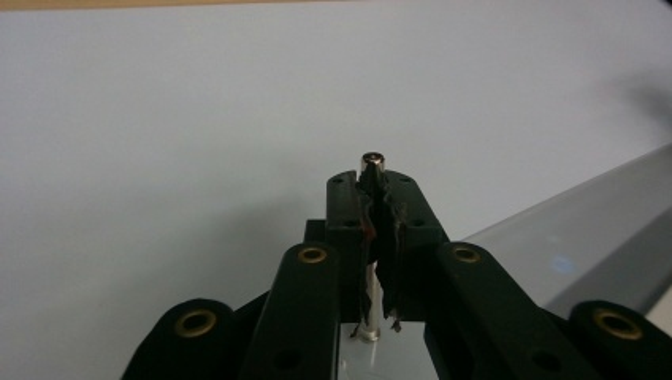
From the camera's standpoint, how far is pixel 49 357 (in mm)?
101

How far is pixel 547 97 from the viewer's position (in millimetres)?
242

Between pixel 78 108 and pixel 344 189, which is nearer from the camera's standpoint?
pixel 344 189

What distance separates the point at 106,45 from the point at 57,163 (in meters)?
0.07

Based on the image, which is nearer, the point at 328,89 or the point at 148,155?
the point at 148,155

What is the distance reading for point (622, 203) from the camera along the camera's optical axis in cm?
20.6

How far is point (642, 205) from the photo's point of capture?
0.691 ft

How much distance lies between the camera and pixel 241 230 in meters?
0.14

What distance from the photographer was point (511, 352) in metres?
0.05

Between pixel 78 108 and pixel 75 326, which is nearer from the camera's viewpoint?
pixel 75 326

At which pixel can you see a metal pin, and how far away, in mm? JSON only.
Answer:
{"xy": [373, 162], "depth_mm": 102}

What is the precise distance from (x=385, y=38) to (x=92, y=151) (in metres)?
0.18

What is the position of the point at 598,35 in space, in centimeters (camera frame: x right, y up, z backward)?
(24.5, 14.5, -31.8)

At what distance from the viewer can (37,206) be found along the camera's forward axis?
0.393 feet

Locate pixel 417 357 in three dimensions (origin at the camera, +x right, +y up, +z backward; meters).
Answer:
(0.028, -0.058, -0.119)

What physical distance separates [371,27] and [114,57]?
0.494 ft

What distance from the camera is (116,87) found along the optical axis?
0.499 feet
